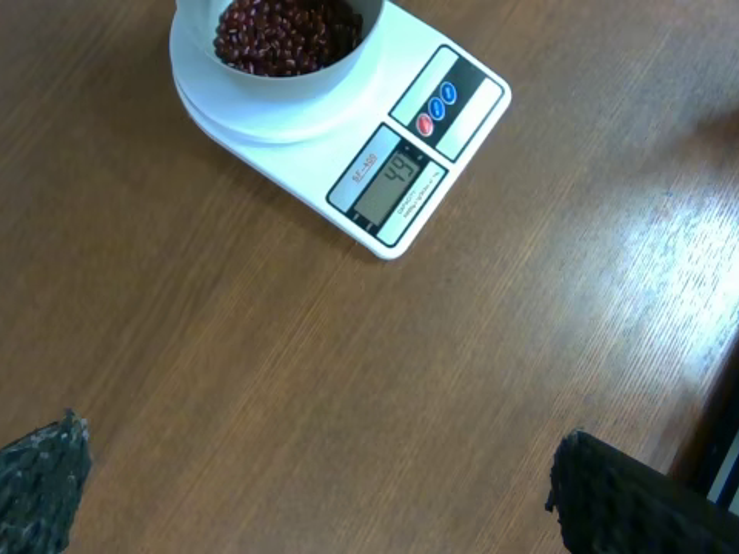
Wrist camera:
The 3D distance between pixel column 131, row 102 and pixel column 613, row 103 comes to 350 millimetres.
The 3D distance between pixel column 68, row 168 and pixel column 664, row 283 comes to 420 millimetres.
The 3D distance between pixel column 404, row 287 and pixel column 59, row 436 comes to 268 millimetres.
The camera sees pixel column 59, row 436 at a depth of 81 millimetres.
Seen from the camera, pixel column 427, row 387 lies at a depth of 327 millimetres.
